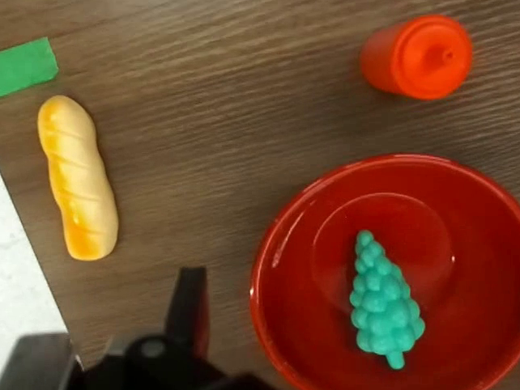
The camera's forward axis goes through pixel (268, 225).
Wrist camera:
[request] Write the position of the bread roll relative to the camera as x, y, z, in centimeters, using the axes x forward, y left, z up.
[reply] (34.9, 11.0, 2.8)
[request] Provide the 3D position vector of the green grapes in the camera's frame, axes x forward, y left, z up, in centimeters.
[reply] (36.2, -7.2, -4.8)
